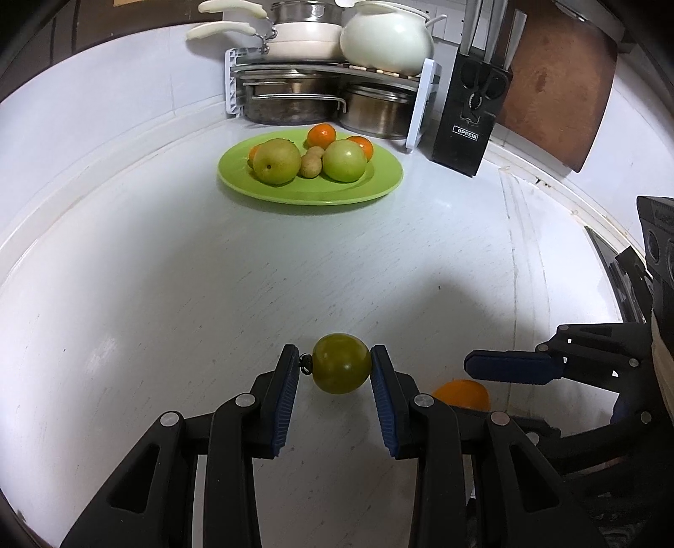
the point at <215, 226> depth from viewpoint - 21.3 centimetres
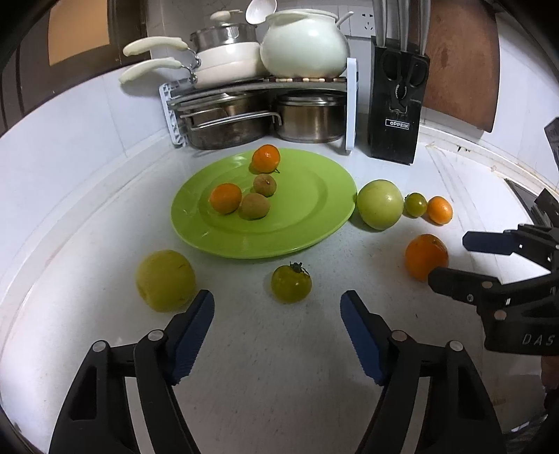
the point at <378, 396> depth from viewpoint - 9.9 centimetres
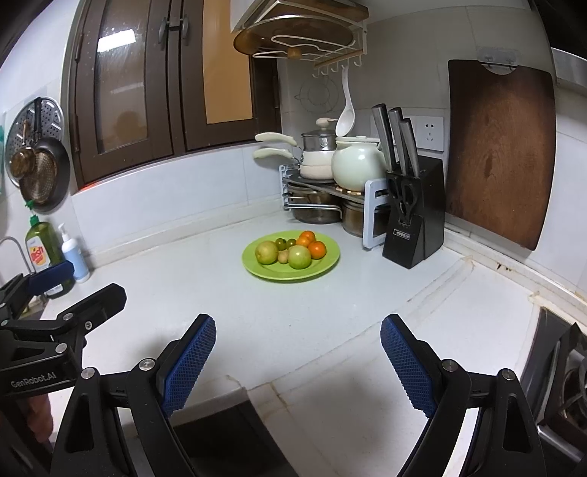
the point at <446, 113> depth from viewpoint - 41.6 centimetres
